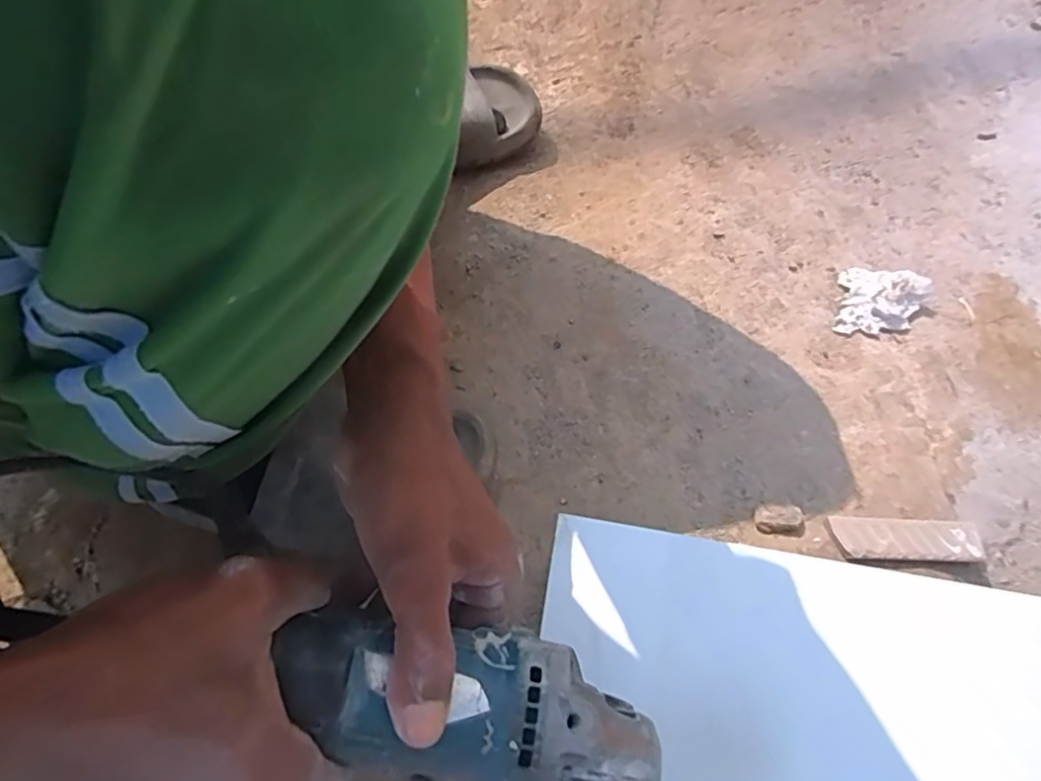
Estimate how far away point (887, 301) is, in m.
0.574
